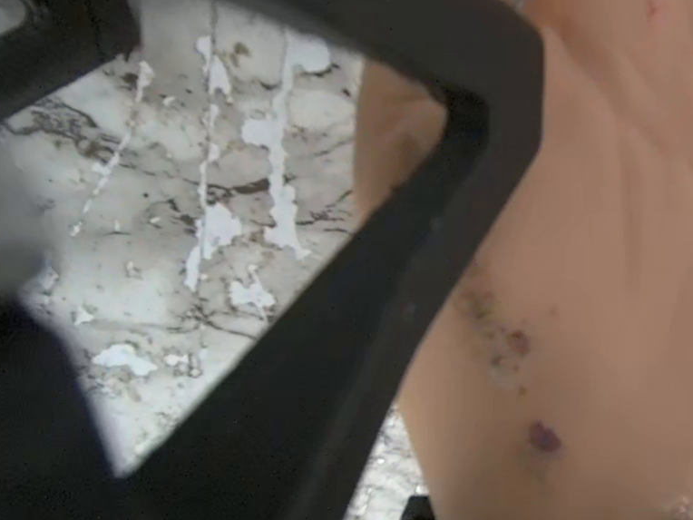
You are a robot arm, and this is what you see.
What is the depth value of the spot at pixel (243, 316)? 0.150 m
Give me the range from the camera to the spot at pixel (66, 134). 0.158 m
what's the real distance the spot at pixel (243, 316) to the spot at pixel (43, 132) 0.056 m
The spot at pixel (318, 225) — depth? 0.140 m
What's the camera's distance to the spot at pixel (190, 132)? 0.147 m
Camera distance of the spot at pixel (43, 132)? 0.160 m
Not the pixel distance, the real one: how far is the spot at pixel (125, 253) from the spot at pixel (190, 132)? 0.030 m
